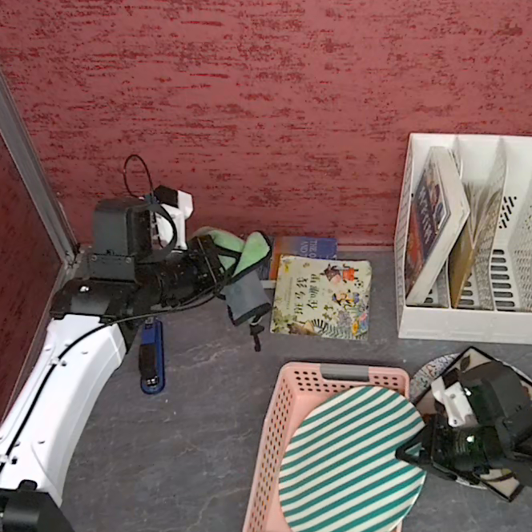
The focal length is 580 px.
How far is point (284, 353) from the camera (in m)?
1.062
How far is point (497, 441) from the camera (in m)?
0.653
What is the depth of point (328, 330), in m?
1.096
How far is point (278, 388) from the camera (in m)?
0.931
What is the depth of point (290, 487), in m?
0.894
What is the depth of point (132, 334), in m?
0.600
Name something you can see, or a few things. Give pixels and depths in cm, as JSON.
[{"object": "yellow cover comic book", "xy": [474, 243], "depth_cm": 92.1}, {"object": "white file organiser", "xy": [495, 239], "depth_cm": 104.7}, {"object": "floral cover book", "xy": [314, 296], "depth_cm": 113.0}, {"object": "white spined book", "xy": [441, 212], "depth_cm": 95.1}]
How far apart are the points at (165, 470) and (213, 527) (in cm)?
12.4
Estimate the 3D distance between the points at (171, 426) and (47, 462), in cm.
52.9
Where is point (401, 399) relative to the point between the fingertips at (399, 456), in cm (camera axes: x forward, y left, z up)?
4.8, -1.0, 7.3
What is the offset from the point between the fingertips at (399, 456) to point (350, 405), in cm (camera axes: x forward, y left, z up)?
10.0, 6.4, 5.4
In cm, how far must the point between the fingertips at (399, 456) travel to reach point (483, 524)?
18.4
